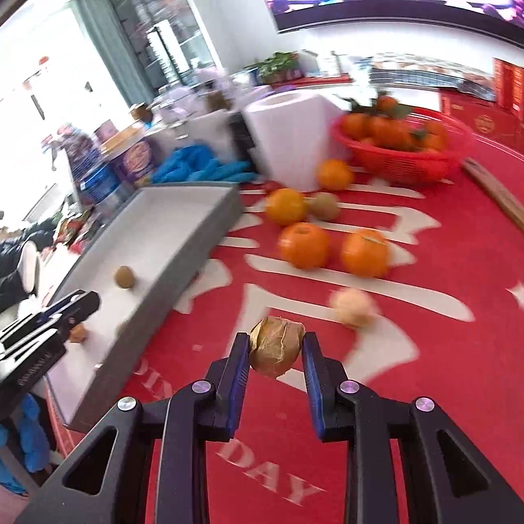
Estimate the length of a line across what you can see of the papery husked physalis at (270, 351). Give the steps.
True size ≈ 2.8 cm
Edge pixels: (265, 375), (279, 317)
Apparent size = √((279 - 265)² + (375 - 317)²) = 60 px
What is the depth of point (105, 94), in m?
1.592
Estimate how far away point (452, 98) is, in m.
0.757
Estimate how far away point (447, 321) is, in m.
0.135
